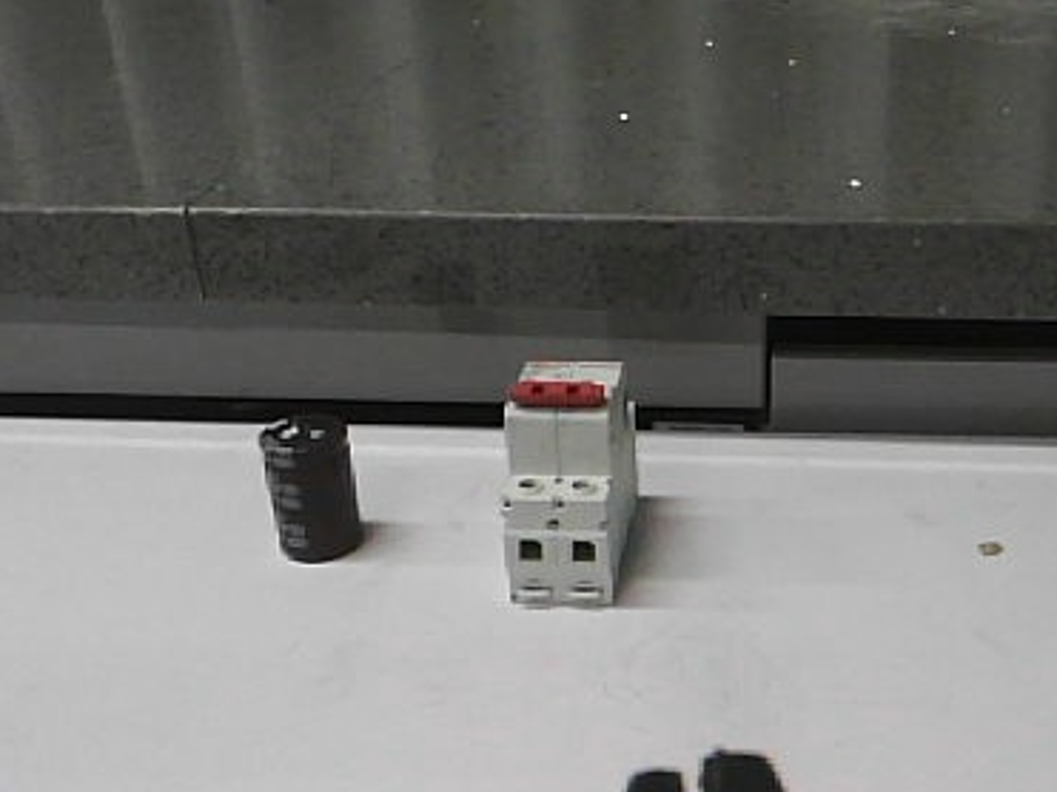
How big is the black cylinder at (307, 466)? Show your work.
True span ≈ 5.2 cm
Edge pixels: (300, 416), (322, 559)
Apparent span = √((322 − 300)² + (559 − 416)²) = 145 px
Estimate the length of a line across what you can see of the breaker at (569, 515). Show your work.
True span ≈ 8.1 cm
Edge pixels: (569, 363), (569, 602)
Apparent span = 602 − 363 = 239 px
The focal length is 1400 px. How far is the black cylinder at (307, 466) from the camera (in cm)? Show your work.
Distance = focal length × true span / apparent span = 1400 × 5.2 / 145 = 50.2 cm
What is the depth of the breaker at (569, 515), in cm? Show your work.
Distance = focal length × true span / apparent span = 1400 × 8.1 / 239 = 47.4 cm
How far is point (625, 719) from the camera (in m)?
0.420
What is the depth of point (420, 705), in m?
0.430
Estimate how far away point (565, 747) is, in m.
0.410
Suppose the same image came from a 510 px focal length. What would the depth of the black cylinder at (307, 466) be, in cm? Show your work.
Distance = focal length × true span / apparent span = 510 × 5.2 / 145 = 18.3 cm
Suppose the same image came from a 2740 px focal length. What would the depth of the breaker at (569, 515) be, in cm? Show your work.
Distance = focal length × true span / apparent span = 2740 × 8.1 / 239 = 92.9 cm
